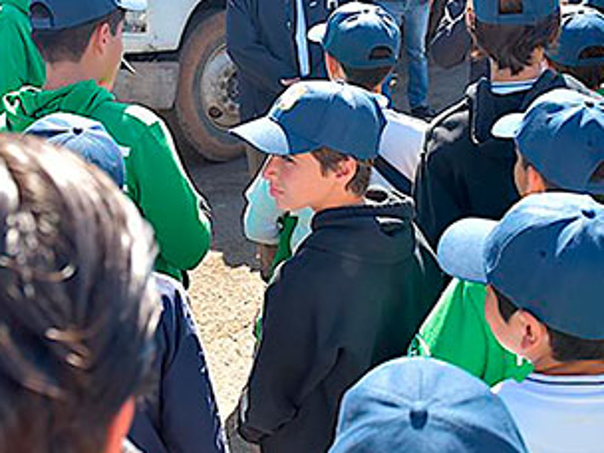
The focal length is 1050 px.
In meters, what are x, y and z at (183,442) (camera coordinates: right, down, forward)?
(-0.28, 0.50, 2.46)

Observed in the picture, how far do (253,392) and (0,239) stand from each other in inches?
75.9

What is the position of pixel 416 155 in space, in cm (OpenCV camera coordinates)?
(40, -25, 374)

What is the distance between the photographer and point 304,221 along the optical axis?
338 cm

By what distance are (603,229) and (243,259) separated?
4871 mm

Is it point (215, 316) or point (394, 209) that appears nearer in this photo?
point (394, 209)

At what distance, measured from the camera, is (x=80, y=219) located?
89 centimetres

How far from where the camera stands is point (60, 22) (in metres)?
3.21

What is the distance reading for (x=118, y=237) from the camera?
0.91 meters

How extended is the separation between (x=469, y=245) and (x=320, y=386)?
638 millimetres

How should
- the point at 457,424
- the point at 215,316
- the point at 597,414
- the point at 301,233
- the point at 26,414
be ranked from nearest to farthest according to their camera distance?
1. the point at 26,414
2. the point at 457,424
3. the point at 597,414
4. the point at 301,233
5. the point at 215,316

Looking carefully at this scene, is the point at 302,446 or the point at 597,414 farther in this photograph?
the point at 302,446

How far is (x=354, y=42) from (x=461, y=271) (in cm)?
194

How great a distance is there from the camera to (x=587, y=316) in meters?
1.93

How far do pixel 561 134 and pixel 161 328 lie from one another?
1.13 metres

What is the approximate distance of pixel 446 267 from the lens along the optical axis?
228 centimetres

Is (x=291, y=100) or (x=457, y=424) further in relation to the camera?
(x=291, y=100)

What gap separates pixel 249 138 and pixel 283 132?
95 millimetres

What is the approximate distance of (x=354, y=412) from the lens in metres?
1.48

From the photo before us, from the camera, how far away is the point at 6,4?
4.90 meters

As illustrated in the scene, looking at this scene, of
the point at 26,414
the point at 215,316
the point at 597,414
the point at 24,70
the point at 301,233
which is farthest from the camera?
the point at 215,316

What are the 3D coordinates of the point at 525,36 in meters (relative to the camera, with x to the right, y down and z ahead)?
(0.70, -0.60, 3.35)

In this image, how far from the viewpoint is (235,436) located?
4.76 m
